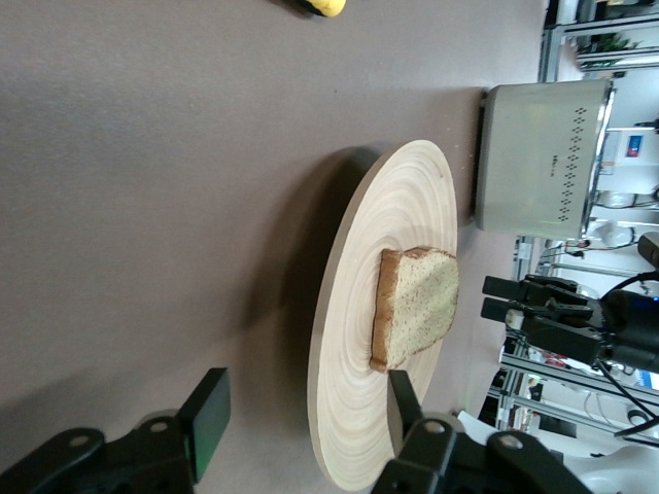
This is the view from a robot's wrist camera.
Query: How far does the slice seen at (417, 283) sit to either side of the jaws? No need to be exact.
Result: 9 cm to the right
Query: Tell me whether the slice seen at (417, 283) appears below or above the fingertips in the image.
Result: above
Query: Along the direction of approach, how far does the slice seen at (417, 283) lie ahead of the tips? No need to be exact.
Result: 23 cm
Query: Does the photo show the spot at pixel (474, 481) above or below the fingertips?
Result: below
